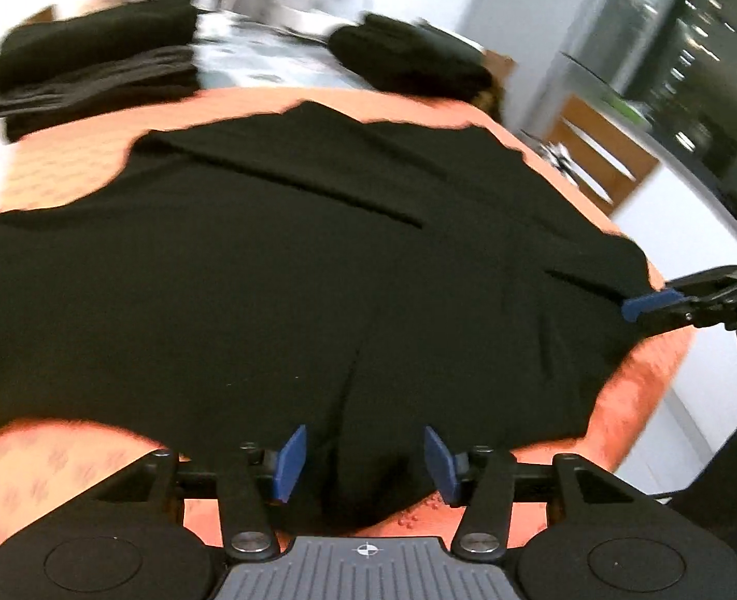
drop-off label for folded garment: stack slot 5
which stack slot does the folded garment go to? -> The folded garment goes to stack slot 5.
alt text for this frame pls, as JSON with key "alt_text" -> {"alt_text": "A robot gripper with blue fingertips over a black garment spread on an orange-covered table, with folded dark cloth stacked behind"}
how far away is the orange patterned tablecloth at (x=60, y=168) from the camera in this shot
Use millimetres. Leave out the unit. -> 261
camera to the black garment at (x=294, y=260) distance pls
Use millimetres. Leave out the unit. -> 254
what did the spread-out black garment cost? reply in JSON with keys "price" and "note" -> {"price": null, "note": "can't tell the price from a photo"}
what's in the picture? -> A black garment lies spread out on an orange-covered table, with gripper fingers in front, another gripper at the right and piles of folded dark cloth at the back.
